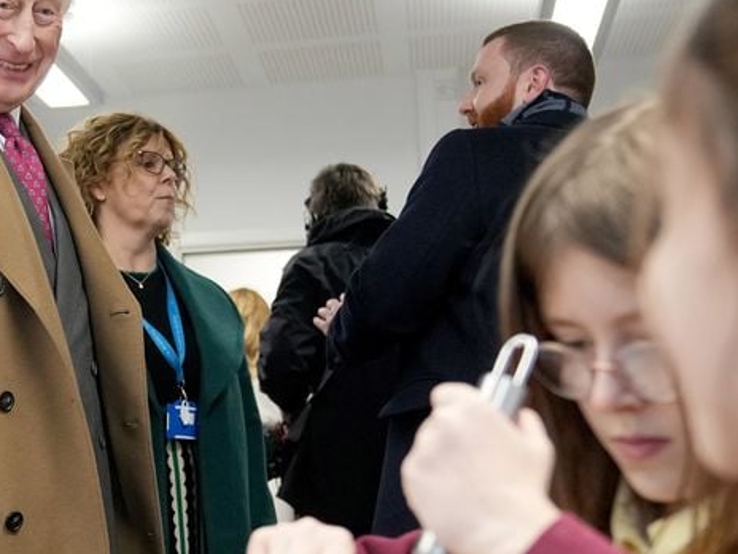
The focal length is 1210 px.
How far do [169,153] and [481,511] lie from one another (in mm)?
1780

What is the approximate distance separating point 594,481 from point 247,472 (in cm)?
131

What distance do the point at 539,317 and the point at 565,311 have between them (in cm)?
4

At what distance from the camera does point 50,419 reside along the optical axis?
60.1 inches

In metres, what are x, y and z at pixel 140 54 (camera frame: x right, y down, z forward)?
(-0.86, -0.83, 4.68)

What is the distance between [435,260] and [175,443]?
1.89 feet

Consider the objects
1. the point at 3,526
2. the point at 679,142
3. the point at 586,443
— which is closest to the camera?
the point at 679,142

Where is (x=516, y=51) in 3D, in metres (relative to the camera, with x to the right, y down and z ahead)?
(0.25, -0.38, 2.11)

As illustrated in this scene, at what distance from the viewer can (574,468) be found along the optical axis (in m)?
0.91

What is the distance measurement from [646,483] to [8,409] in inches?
35.8

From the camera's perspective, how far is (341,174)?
266 cm

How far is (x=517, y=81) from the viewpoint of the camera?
2.11 metres

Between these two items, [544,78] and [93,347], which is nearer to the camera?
[93,347]

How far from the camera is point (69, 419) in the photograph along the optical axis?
1537 millimetres

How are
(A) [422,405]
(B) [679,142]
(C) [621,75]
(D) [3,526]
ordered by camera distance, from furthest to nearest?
(C) [621,75] > (A) [422,405] > (D) [3,526] > (B) [679,142]

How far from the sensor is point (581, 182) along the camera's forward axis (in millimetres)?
867

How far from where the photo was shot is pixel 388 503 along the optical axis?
5.88 ft

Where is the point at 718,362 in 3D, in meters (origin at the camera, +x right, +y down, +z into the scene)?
(0.11, 0.03, 0.39)

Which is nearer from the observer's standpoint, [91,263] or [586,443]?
[586,443]

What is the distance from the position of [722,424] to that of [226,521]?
171cm

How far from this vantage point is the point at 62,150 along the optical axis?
2279 millimetres

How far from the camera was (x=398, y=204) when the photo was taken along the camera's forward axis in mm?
5027
